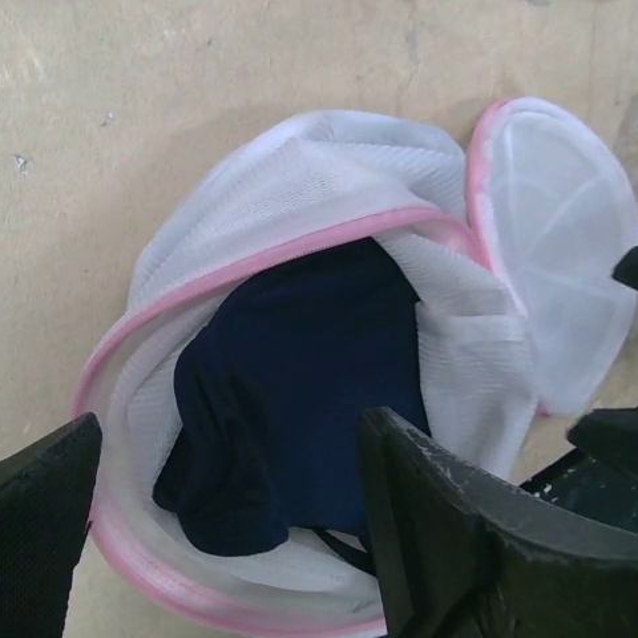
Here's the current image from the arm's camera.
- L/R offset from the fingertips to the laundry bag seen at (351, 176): 0.034 m right
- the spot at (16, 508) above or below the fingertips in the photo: below
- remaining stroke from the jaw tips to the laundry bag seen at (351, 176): 0.074 m
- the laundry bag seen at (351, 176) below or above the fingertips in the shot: above
